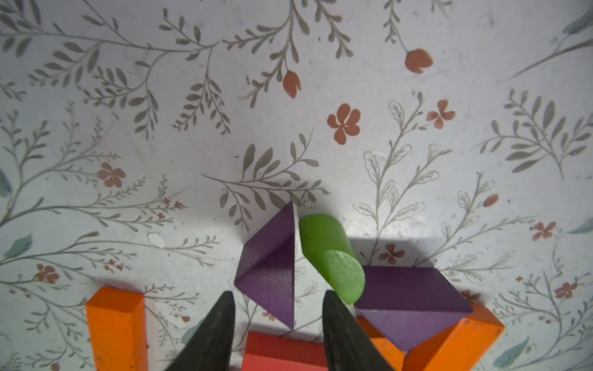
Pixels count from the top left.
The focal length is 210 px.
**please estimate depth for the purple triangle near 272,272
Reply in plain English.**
It's roughly 9.8 cm from the lens.

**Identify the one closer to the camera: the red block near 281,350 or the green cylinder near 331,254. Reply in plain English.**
Looks like the green cylinder.

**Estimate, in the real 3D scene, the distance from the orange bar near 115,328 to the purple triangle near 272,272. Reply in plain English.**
Around 11.6 cm.

